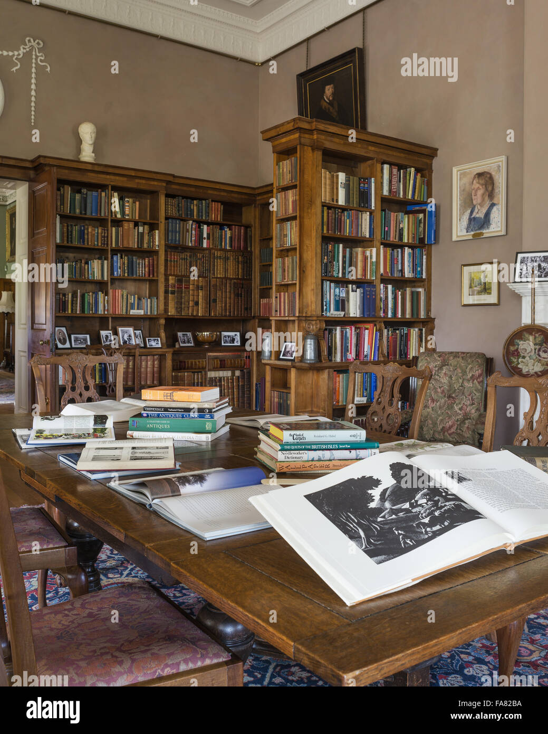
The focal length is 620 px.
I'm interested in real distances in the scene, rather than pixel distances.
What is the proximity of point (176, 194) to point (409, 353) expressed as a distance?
291cm

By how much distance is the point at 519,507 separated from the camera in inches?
41.9

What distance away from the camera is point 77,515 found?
4.57ft

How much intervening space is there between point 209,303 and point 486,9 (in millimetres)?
3639

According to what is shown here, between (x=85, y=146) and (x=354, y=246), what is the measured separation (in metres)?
2.68

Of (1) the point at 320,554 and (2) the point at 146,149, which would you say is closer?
(1) the point at 320,554

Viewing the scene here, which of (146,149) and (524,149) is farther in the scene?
(146,149)

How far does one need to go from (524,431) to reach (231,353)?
467 centimetres

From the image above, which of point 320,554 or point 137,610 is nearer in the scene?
point 320,554

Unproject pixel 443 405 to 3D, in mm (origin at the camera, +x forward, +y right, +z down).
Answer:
(4398, 1212, 277)

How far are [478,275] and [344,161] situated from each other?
4.80 ft

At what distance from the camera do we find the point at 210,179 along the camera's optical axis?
6816mm

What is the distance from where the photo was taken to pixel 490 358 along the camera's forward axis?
4.61m

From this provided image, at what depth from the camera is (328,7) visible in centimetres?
614

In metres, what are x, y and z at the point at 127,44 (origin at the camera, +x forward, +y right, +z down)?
(6.19, -1.47, -3.23)

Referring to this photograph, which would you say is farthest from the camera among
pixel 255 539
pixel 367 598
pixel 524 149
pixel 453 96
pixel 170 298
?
pixel 170 298

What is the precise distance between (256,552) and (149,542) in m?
0.19

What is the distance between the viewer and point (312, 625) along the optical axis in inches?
29.4

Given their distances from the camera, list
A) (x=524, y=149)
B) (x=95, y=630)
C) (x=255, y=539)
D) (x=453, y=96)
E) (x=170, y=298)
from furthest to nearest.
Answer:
(x=170, y=298) → (x=453, y=96) → (x=524, y=149) → (x=95, y=630) → (x=255, y=539)

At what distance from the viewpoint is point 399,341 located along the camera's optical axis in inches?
210

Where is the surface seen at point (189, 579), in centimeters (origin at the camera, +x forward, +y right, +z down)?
(91, -12, 31)

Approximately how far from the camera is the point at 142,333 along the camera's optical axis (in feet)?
20.6

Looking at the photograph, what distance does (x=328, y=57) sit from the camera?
623 centimetres
